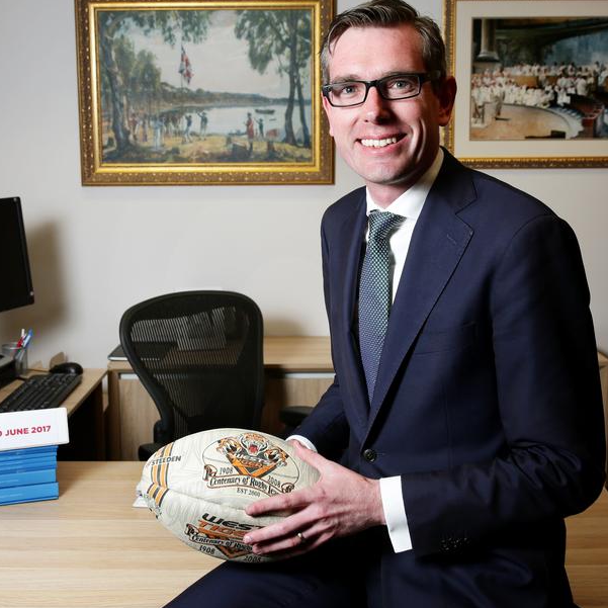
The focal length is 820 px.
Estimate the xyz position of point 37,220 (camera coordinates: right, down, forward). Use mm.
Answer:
(-1103, -348, 3408)

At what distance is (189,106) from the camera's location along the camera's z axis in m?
3.32

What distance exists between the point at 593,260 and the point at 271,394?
148cm

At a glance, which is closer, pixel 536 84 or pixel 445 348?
pixel 445 348

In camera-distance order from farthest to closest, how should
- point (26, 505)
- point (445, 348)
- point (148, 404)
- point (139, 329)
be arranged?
point (148, 404), point (139, 329), point (26, 505), point (445, 348)

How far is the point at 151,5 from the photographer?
10.6ft

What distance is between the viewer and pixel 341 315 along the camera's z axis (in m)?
1.54

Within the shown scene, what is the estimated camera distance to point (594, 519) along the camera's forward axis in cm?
182

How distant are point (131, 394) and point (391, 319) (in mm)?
1876

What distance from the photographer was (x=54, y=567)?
1597 millimetres

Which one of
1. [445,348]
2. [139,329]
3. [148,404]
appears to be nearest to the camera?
[445,348]

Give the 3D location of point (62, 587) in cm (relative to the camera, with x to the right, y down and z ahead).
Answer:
(-45, 53, 153)

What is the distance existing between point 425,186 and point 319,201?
1.94 m

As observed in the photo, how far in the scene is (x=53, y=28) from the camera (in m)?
3.28

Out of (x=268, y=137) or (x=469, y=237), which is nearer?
(x=469, y=237)

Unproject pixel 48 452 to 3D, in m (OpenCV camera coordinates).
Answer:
(-0.59, 0.34, 1.88)

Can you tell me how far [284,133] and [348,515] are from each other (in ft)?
7.51

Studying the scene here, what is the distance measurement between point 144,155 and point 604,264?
6.43ft

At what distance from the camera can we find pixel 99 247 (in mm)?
3424

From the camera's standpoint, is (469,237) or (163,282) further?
(163,282)

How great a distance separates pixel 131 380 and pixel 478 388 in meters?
1.97

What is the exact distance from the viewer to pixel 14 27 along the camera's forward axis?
3.28 meters

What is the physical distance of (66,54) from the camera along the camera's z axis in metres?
3.30
